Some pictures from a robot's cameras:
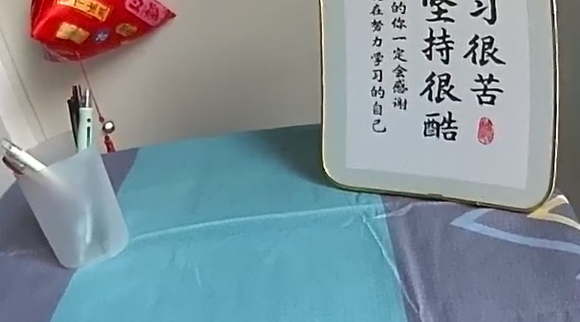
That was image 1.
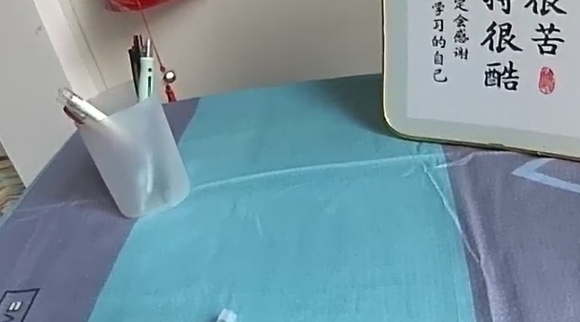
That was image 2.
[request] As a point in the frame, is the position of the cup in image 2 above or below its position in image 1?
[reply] above
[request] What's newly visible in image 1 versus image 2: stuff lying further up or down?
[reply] up
